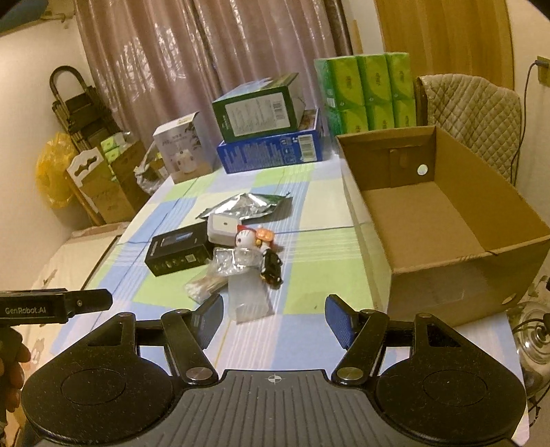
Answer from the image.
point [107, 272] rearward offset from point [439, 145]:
11.2 centimeters
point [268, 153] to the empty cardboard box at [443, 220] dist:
45.3 centimeters
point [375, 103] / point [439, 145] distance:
22.0 centimeters
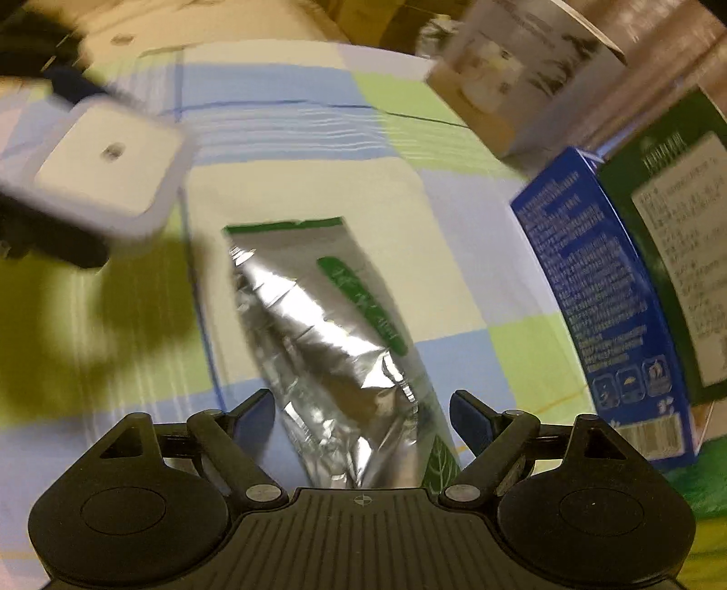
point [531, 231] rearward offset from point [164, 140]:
16.8 centimeters
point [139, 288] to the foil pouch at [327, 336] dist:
10.1 centimeters
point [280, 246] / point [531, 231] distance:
22.3 centimeters
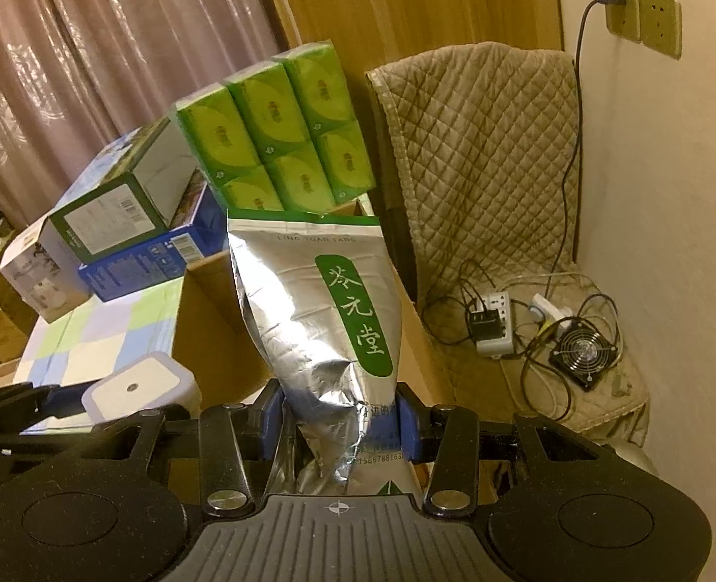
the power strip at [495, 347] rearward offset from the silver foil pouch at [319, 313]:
57.8 centimeters
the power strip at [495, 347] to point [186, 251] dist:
58.7 centimeters
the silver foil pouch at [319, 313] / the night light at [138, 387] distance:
12.8 centimeters
